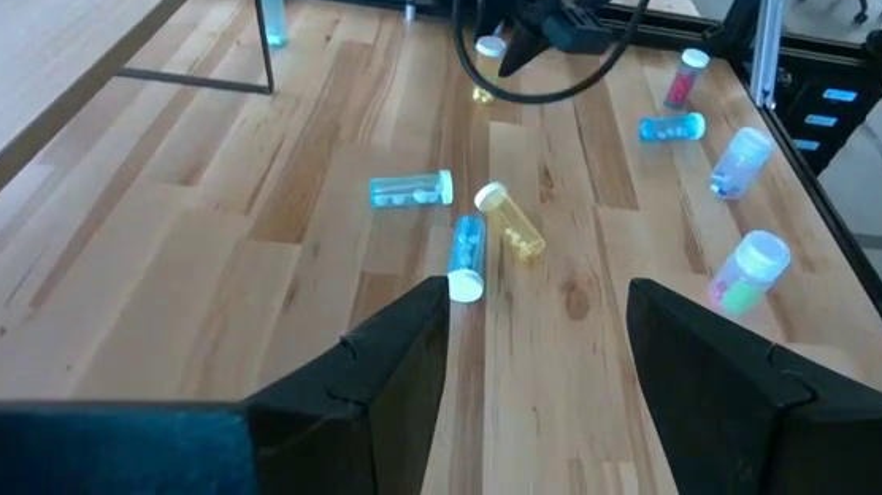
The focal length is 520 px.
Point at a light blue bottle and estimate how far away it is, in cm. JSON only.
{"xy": [682, 127], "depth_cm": 51.8}
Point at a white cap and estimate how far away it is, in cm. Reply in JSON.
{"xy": [464, 280], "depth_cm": 34.1}
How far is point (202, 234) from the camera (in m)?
0.356
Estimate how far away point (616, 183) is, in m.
0.466
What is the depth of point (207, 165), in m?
0.402
